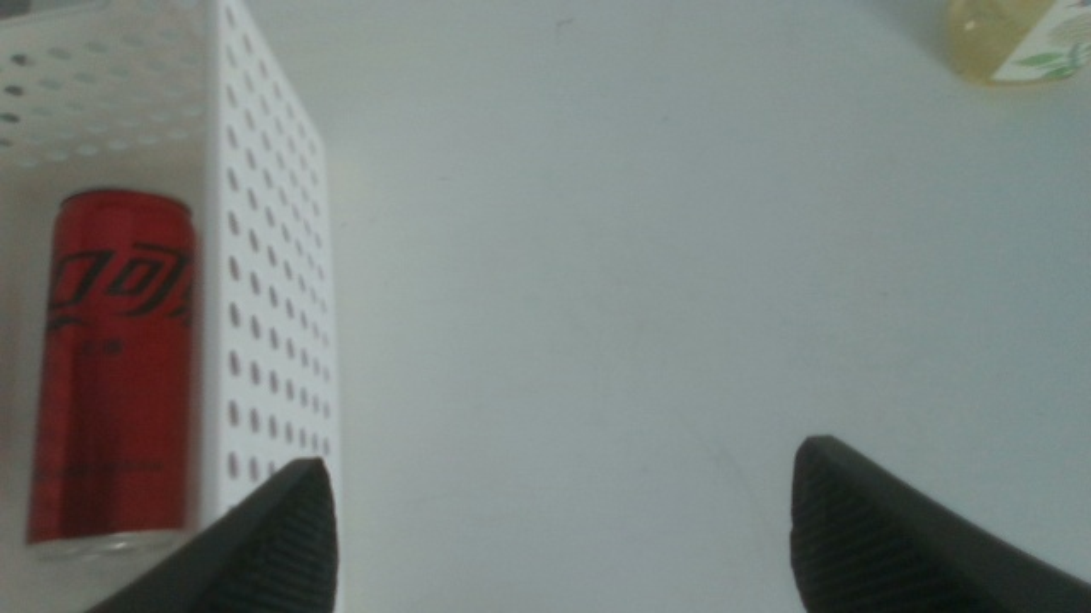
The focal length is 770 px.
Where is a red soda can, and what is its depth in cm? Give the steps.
Location: (118, 365)
Edges: (106, 534), (123, 190)
Span in the image = √((123 − 106)² + (534 − 190)²) = 344 px
True span ≈ 13.9 cm
Depth = focal length × true span ÷ span in the image = 770 × 13.9 ÷ 344 = 31.1 cm
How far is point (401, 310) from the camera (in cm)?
36.4
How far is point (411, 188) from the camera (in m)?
0.383
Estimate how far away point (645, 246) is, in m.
0.363
